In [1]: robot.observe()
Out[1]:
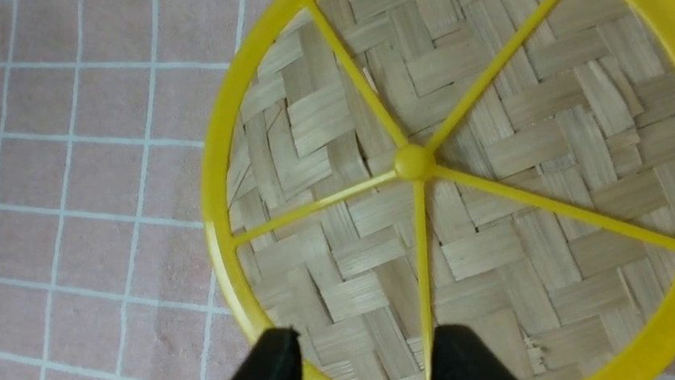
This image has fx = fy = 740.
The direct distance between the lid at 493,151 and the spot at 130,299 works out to 20.6 centimetres.
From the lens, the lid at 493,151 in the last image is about 28.6 centimetres away.
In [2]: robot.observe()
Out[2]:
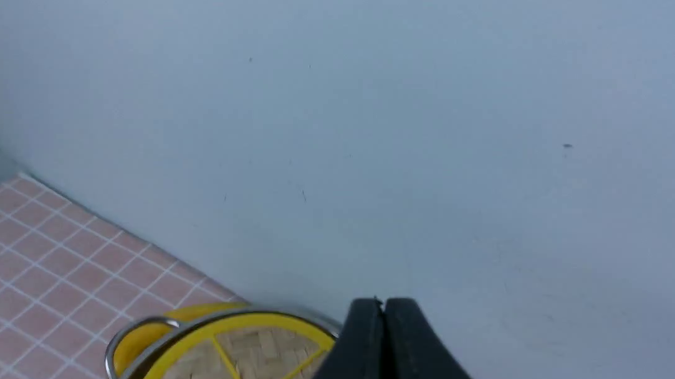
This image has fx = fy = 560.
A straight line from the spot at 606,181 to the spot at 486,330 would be 16.0 centimetres long.
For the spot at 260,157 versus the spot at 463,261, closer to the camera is the spot at 463,261.
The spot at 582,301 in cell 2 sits 33.2 centimetres from the camera.
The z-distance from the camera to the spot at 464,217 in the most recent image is 35.0 centimetres.
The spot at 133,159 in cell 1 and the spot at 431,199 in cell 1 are 17.5 centimetres apart.
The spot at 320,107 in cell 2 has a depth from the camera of 37.6 centimetres.
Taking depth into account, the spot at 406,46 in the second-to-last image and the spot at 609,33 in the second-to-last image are 8.0 centimetres apart.
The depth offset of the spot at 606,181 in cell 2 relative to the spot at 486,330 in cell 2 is -11.7 centimetres.
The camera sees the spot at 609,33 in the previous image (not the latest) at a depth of 28.4 centimetres.
